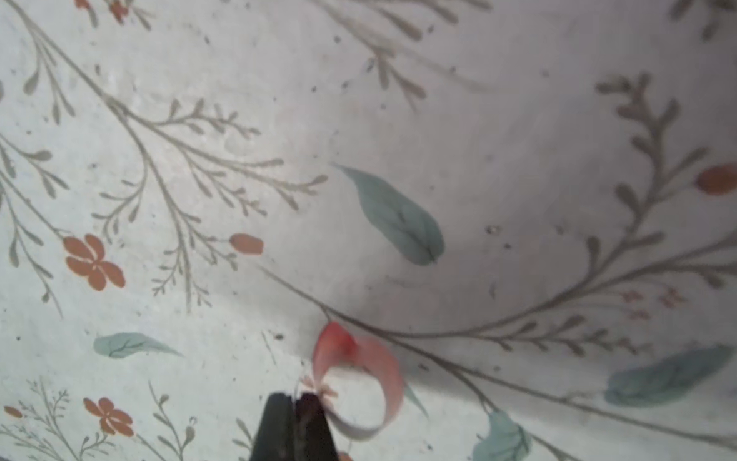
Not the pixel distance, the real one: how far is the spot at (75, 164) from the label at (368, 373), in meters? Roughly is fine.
0.09
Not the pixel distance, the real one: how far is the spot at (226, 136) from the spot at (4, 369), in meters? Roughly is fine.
0.13
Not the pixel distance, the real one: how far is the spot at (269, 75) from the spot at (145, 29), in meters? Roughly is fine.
0.03
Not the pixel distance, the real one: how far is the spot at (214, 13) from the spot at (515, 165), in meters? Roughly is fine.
0.06
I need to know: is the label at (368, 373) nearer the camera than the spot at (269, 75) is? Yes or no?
No.
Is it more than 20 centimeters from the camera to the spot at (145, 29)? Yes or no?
No.
